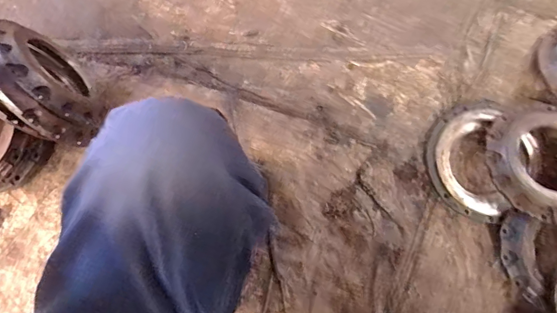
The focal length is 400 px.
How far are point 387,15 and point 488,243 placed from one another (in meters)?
0.46

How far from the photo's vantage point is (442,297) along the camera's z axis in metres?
0.67

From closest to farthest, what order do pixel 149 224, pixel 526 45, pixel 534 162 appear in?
pixel 149 224, pixel 534 162, pixel 526 45

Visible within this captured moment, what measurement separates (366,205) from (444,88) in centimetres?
26.7

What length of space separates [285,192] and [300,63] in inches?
9.76

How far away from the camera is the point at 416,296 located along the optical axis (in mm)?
677

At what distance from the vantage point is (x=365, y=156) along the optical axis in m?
0.73

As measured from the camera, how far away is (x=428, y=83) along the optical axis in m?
0.75

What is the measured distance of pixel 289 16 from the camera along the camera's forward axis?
2.544ft

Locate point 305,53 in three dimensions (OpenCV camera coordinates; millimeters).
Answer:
(51, -196, 762)

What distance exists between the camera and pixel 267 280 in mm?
696

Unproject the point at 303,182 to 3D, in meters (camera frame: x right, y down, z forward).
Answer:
(0.045, 0.047, 0.711)

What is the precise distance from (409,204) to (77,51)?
2.204 feet

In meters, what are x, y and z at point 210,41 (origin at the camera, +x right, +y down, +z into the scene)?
(-0.130, -0.221, 0.767)

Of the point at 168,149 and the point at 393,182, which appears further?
the point at 393,182

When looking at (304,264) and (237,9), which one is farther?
(237,9)

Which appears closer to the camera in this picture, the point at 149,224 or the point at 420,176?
the point at 149,224

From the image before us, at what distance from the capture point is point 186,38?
0.77 m

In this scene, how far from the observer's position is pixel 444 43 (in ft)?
2.50

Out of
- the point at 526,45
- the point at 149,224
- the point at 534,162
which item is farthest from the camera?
the point at 526,45

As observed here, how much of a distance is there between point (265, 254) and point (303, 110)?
0.27 metres

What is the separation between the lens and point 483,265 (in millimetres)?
675

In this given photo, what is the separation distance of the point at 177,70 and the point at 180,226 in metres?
0.54
